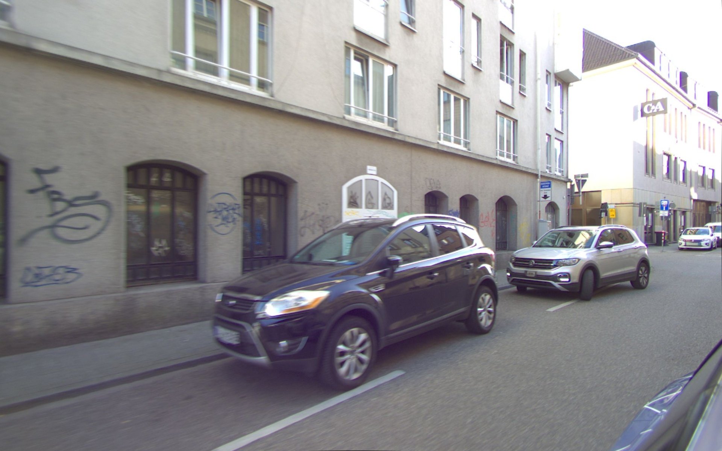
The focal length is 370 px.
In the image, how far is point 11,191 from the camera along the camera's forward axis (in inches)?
168

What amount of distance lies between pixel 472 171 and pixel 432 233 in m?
7.21

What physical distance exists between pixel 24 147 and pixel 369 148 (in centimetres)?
579

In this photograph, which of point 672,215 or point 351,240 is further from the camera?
point 672,215

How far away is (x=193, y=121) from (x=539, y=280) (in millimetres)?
7554

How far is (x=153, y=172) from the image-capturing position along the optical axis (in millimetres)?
5660

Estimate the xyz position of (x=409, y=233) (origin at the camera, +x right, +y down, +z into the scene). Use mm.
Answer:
(714, 160, 4985)

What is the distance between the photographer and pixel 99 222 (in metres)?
4.87

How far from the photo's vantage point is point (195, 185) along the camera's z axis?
20.0ft

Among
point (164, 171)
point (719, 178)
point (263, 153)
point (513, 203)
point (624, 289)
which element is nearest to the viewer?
point (164, 171)

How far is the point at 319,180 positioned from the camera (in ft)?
24.0

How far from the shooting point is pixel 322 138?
7.43 m

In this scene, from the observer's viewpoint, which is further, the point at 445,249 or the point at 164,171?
the point at 164,171

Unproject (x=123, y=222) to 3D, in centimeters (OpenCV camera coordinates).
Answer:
(-332, 1, 533)

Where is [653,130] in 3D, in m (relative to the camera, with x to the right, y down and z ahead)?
(21.51, -6.32, 27.01)

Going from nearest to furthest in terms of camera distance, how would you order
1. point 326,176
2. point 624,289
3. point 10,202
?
1. point 10,202
2. point 326,176
3. point 624,289

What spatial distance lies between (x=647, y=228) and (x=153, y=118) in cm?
3153

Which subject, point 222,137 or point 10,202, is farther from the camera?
point 222,137

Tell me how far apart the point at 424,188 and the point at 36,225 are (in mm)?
7717

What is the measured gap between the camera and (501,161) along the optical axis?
12391 mm

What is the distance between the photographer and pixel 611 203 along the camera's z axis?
25.0 metres

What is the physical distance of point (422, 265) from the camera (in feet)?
14.4

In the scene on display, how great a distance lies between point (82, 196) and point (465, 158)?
9399 mm
